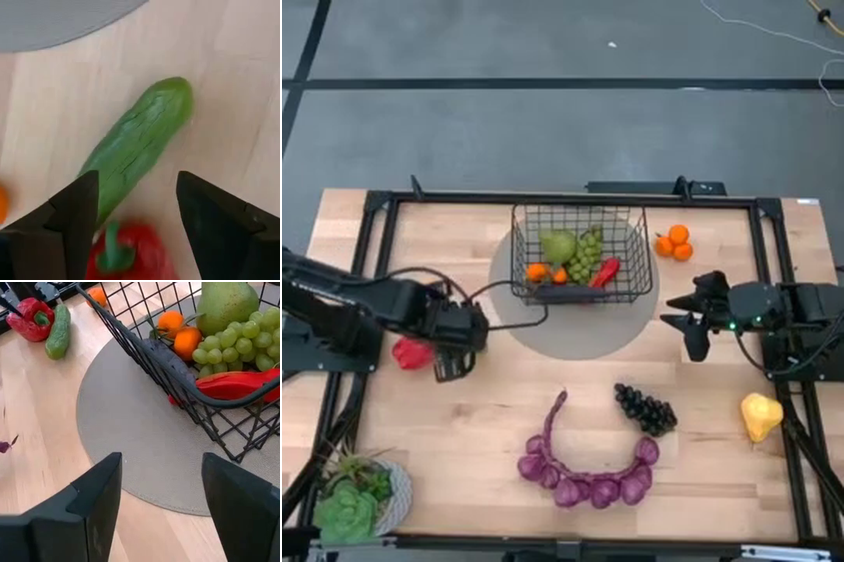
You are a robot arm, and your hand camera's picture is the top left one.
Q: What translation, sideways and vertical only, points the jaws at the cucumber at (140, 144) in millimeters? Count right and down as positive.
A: (+5, -3)
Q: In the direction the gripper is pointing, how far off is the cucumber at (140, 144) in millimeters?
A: 45
